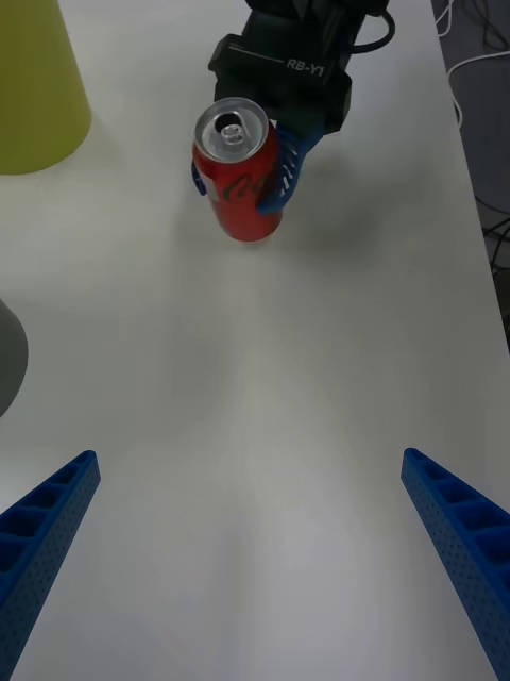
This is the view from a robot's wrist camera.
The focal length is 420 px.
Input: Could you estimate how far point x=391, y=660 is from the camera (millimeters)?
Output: 282
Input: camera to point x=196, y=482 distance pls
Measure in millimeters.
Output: 331
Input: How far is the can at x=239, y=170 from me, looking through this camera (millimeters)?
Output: 289
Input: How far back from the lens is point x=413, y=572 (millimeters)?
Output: 301
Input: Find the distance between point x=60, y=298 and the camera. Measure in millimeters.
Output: 398
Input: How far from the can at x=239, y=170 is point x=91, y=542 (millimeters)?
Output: 295
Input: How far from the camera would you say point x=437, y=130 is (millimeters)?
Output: 450
